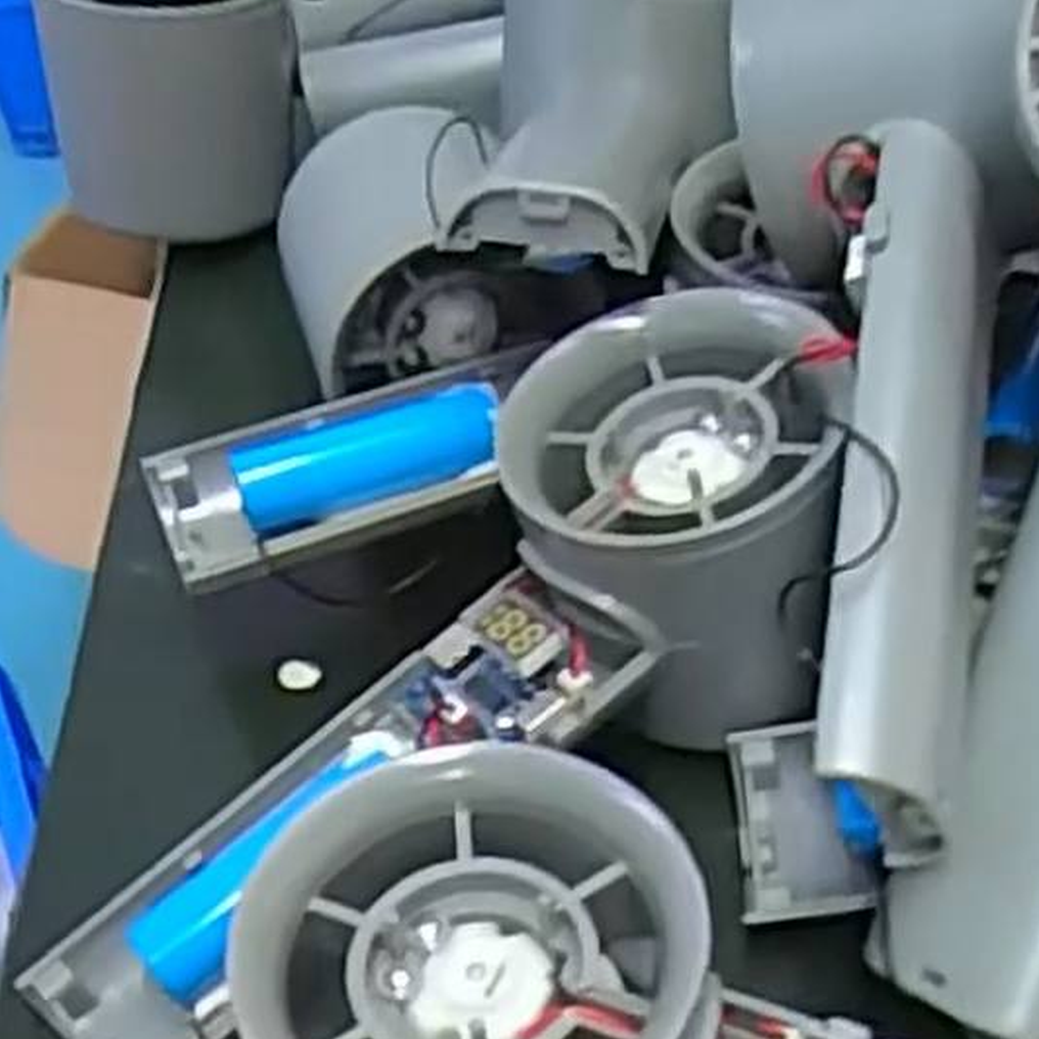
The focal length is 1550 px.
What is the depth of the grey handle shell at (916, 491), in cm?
22.1
